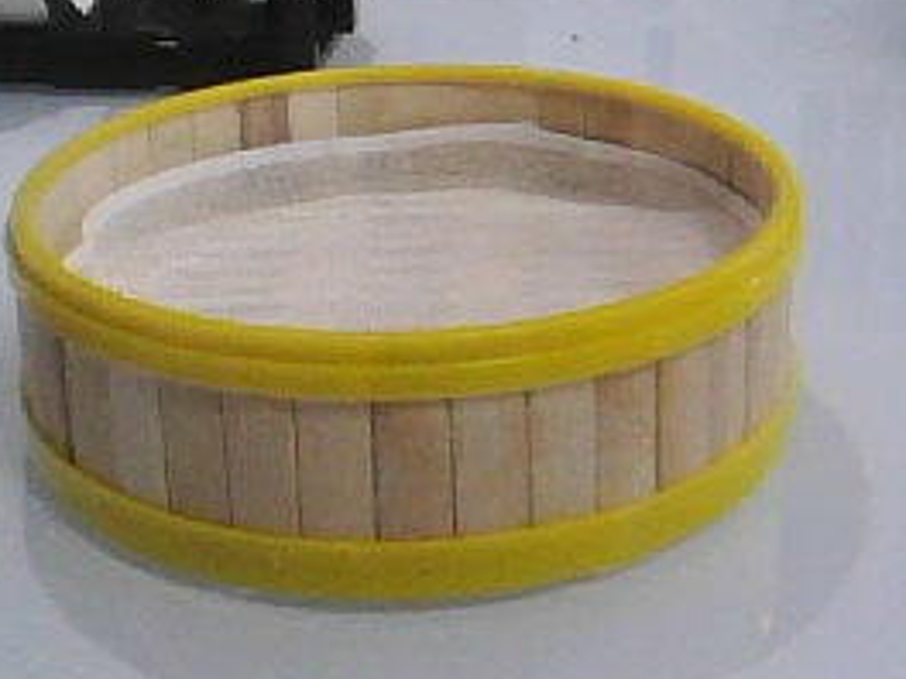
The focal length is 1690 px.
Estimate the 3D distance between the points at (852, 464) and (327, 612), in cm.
15.5
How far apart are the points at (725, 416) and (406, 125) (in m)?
0.197
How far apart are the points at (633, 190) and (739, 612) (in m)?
0.188
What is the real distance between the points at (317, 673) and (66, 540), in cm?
9.0
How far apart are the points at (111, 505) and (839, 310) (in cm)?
25.2
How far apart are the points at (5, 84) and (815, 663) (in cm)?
51.9
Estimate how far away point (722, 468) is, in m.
0.426
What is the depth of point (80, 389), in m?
0.414
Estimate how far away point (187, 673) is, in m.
0.382
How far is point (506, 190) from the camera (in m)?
0.572
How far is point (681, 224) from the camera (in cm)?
53.3
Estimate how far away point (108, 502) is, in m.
0.417
